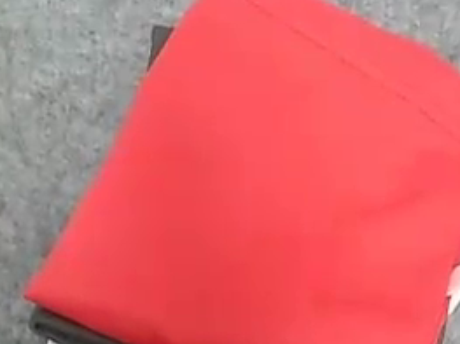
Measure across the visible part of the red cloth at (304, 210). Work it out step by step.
Actual size ≈ 13.4 cm
Opposite edges: (125, 121), (446, 281)
Size in pixels = √((446 − 125)² + (281 − 121)²) = 359 px
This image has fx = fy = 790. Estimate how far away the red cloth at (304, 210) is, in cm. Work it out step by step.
Depth = focal length × actual size / size in pixels = 790 × 13.4 / 359 = 29.5 cm
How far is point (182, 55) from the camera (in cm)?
30.0
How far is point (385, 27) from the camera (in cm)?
39.8
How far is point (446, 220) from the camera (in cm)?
30.6
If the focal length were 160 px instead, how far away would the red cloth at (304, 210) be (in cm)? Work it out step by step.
Depth = focal length × actual size / size in pixels = 160 × 13.4 / 359 = 6.0 cm
